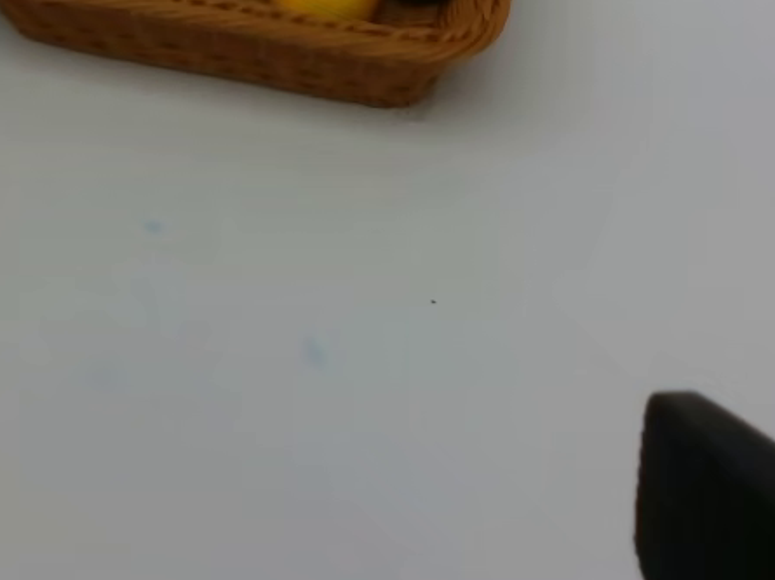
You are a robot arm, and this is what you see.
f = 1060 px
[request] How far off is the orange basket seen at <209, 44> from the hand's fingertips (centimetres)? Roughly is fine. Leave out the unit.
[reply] 45
